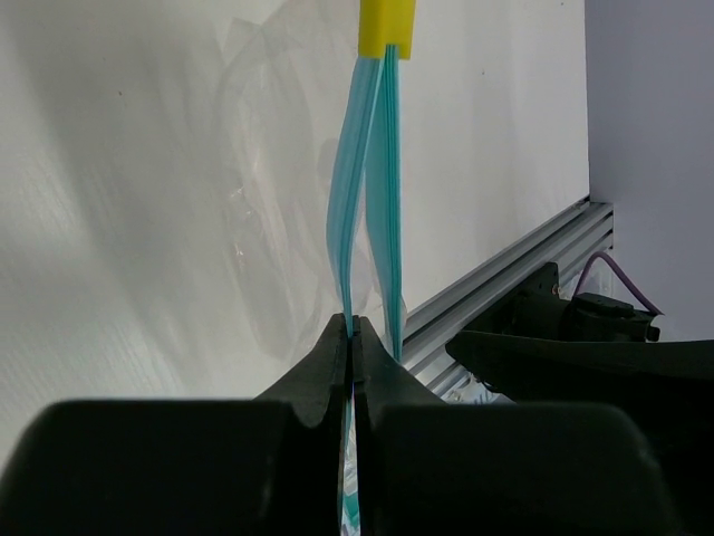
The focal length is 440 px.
When the point at (40, 408) and the point at (595, 399) are compared by camera distance, the farther is the point at (40, 408).
Between the point at (248, 237) and the point at (71, 271), the one more in the foreground is the point at (71, 271).
The distance from the point at (625, 363) to the point at (71, 271) is 24.5cm.
Depth comparison of the point at (92, 248) and the point at (523, 164): the farther is the point at (523, 164).
The estimated depth of the point at (625, 363) from the camera is 13.6cm.
